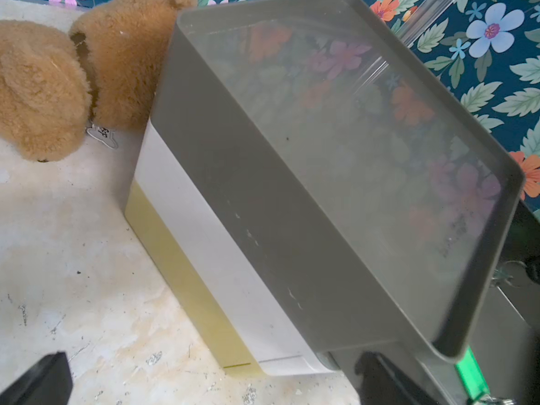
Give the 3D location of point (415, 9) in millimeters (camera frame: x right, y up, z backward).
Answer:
(323, 412, -754)

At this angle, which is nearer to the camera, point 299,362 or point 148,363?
point 299,362

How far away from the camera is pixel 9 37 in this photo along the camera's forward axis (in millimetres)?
212

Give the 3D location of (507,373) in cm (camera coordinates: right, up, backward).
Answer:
(17.4, -11.9, -26.6)

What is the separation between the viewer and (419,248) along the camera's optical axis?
6.76 inches

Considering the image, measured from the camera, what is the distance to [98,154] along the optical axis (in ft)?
1.058

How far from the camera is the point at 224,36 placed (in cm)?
17.2

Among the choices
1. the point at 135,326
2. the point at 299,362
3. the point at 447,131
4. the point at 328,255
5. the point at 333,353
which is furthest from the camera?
the point at 135,326

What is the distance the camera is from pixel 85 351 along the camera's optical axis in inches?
9.57

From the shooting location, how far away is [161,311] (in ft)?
0.950

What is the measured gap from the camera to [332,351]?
176 mm

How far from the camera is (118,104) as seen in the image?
289 millimetres

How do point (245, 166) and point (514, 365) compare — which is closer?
point (245, 166)

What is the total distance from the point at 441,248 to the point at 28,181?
13.62 inches

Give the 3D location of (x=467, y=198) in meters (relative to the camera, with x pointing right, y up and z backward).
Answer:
(0.121, 0.003, -0.217)

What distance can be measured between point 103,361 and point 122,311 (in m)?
0.041

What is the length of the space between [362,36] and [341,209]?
169 millimetres

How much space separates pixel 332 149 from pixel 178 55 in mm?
96

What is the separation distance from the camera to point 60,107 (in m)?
0.228

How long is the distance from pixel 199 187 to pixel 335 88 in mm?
106

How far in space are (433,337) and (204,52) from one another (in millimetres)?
164

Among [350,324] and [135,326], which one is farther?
[135,326]

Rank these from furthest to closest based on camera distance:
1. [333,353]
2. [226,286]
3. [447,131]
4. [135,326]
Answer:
[135,326] > [447,131] > [226,286] > [333,353]
